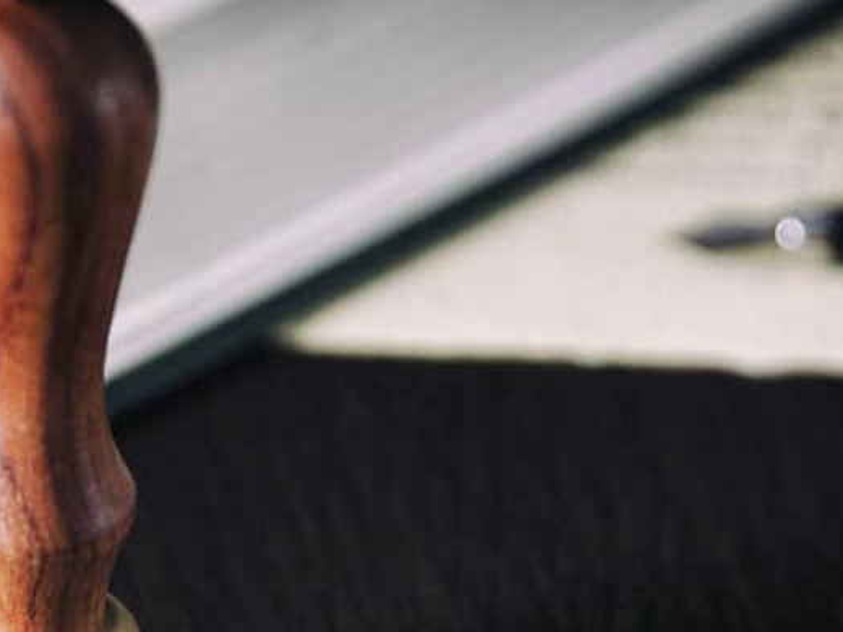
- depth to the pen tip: 39.6 cm.
